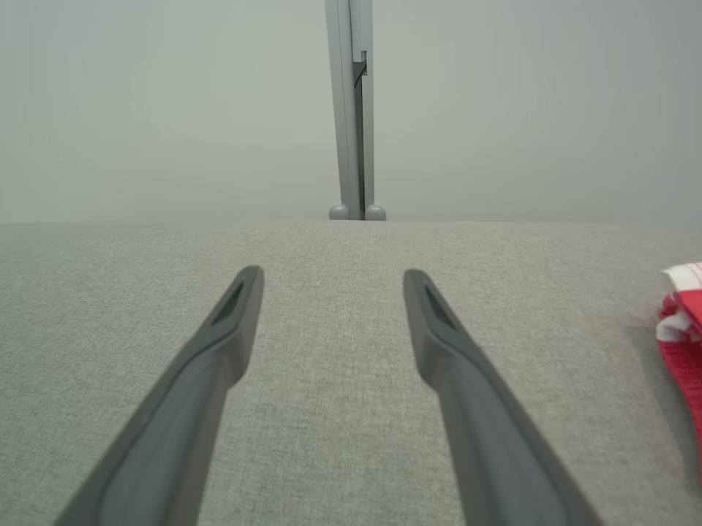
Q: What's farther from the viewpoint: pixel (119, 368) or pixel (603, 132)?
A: The more distant is pixel (603, 132).
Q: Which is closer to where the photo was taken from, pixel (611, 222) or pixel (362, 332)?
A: Pixel (362, 332).
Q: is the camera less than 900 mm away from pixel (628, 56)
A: Yes.
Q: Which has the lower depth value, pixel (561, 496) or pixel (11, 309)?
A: Closer: pixel (561, 496)
